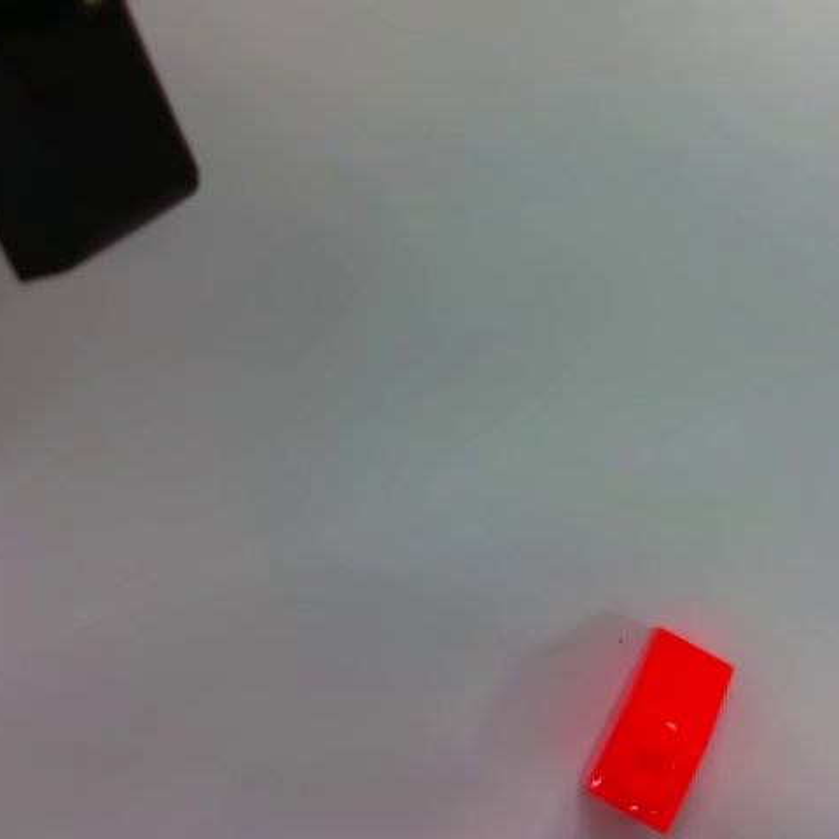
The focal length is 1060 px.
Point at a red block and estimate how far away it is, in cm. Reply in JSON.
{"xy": [661, 724], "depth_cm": 18.5}
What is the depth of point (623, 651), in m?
0.199
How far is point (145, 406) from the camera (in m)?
0.211
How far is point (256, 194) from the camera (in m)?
0.219
